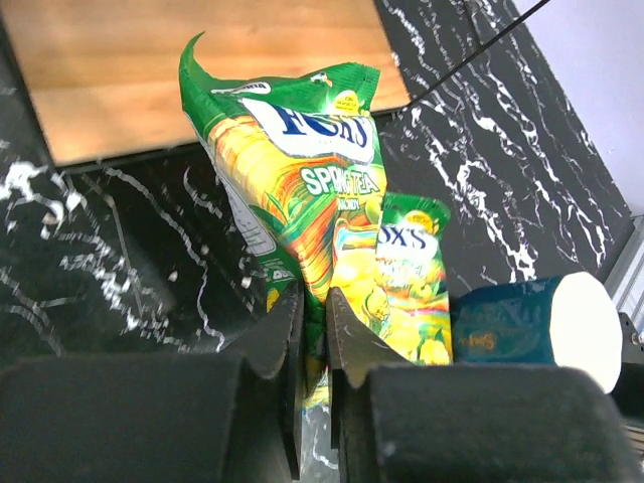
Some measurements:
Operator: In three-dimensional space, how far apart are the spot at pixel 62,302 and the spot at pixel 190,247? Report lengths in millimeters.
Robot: 79
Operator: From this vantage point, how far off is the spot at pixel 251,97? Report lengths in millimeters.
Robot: 140
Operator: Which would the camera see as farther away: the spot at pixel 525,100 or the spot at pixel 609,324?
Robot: spot at pixel 525,100
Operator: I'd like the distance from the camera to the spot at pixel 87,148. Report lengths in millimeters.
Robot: 230
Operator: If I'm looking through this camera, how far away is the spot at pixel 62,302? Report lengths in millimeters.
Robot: 223
